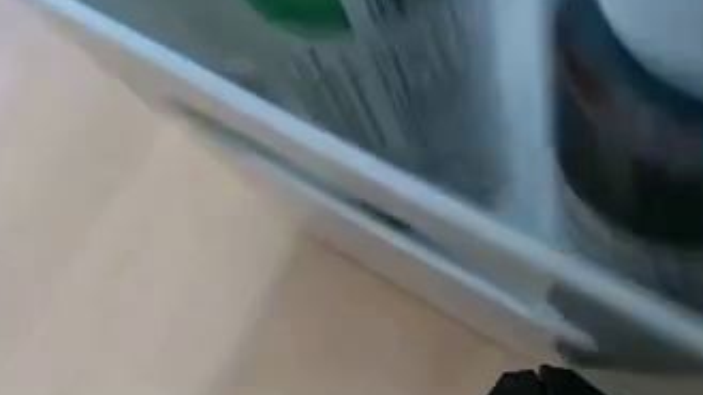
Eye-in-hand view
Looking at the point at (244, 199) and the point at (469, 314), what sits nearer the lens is the point at (469, 314).
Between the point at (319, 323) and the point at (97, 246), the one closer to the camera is the point at (319, 323).
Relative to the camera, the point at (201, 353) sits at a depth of 0.148 m.
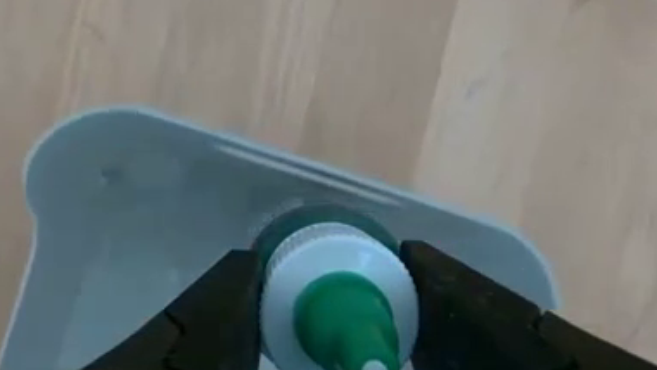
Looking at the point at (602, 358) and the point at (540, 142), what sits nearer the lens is the point at (602, 358).
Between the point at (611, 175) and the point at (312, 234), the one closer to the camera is the point at (312, 234).
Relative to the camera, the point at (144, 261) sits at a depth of 0.187 m.
